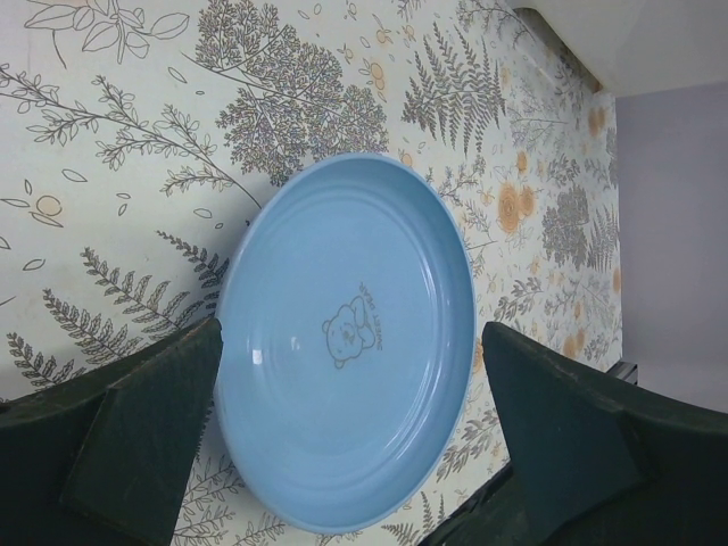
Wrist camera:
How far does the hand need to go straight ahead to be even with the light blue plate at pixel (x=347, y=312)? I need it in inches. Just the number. 2.6
